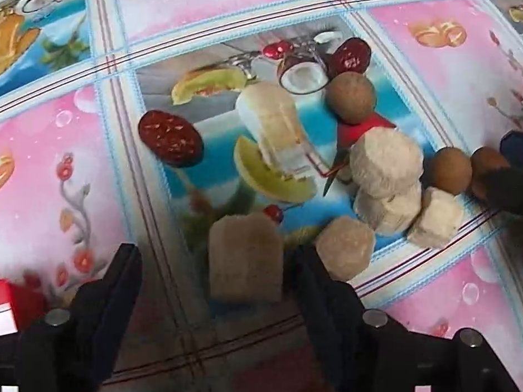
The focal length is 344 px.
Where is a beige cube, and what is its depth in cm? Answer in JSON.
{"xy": [244, 258], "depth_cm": 10.4}
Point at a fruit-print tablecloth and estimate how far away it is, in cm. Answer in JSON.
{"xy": [5, 156], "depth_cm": 15.4}
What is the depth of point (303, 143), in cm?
14.5
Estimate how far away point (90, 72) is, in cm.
17.4
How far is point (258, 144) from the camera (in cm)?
14.7
